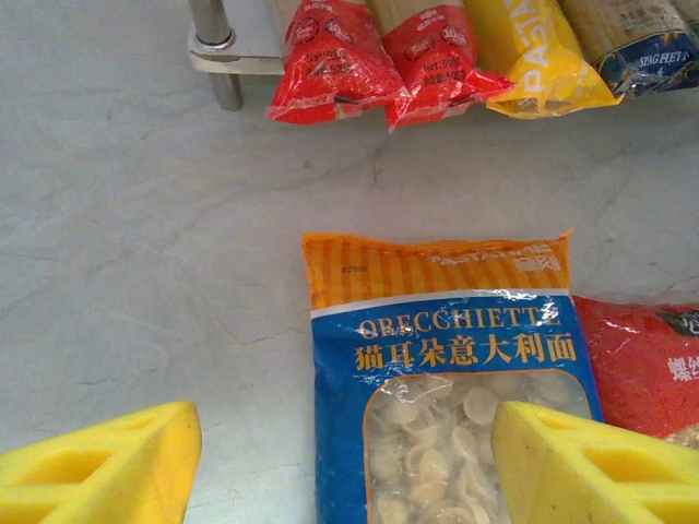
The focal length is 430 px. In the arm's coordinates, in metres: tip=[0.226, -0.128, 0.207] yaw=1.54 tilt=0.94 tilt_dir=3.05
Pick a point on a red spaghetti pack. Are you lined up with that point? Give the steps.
Red spaghetti pack: at (644, 346)
Spot straight below the gripper: (321, 464)
Offset right in the picture ≈ 0.193 m
Offset up in the picture ≈ 0.062 m
Picture right, in the arm's axes = (cos(yaw), sin(yaw)) = (cos(1.54), sin(1.54)) = (0.031, 1.000)
Picture up, in the arm's axes = (-sin(yaw), cos(yaw)) = (-1.000, 0.031)
Move = offset right × picture right + offset up × picture up = 0.193 × (0.031, 1.000) + 0.062 × (-1.000, 0.031) = (-0.056, 0.195) m
Goal = tip + move = (0.226, -0.128) + (-0.056, 0.195) = (0.170, 0.067) m
Length of the move = √((-0.056)² + 0.195²) = 0.203 m
Lined up (within 0.02 m)? 0.203 ≥ 0.02, so no
